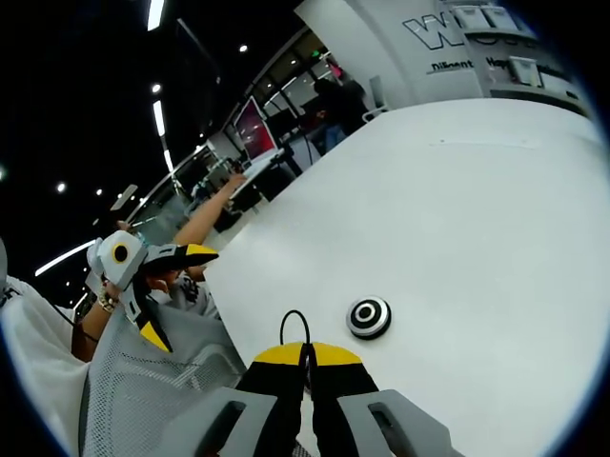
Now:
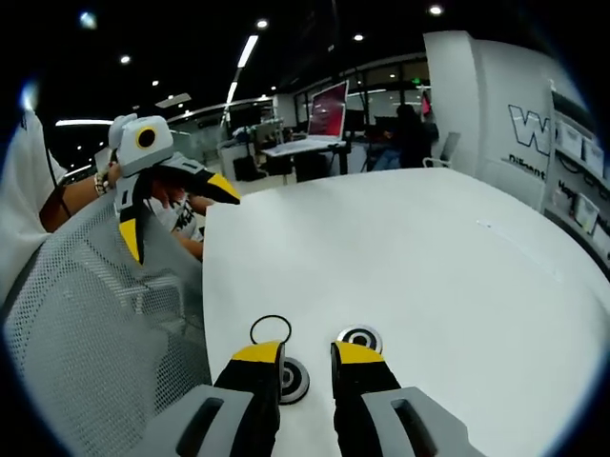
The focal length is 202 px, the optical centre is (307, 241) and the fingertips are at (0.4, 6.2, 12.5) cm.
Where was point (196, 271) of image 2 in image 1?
[221, 329]
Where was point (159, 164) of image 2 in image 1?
[142, 264]
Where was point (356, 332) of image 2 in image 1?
[362, 305]
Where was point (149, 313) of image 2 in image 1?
[205, 383]
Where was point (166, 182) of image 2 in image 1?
[156, 273]
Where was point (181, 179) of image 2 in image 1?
[166, 264]
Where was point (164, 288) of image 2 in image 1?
[208, 358]
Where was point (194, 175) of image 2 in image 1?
[174, 255]
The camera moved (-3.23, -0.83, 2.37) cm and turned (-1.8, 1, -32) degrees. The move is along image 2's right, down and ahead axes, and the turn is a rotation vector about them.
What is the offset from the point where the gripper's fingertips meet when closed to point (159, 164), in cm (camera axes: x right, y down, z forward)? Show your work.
In image 1: (142, 264)
Lens distortion: too large to triangulate
Depth by eye ≈ 19.2 cm
Right of the camera ≈ -18.8 cm
Down from the camera ≈ -9.9 cm
From the fingertips = (right, down, depth) - fingertips = (-18.8, -9.9, 19.2) - (0.4, 6.2, 12.5) = (-19.2, -16.1, 6.7) cm
If I closed now, would that point be between the fingertips? no
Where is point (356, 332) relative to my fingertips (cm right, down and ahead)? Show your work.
In image 1: (362, 305)
Lens distortion: too large to triangulate
Depth by eye ≈ 16.2 cm
Right of the camera ≈ 4.4 cm
Down from the camera ≈ 8.1 cm
From the fingertips = (right, down, depth) - fingertips = (4.4, 8.1, 16.2) - (0.4, 6.2, 12.5) = (4.0, 1.9, 3.7) cm
If I closed now, would that point be between the fingertips? no
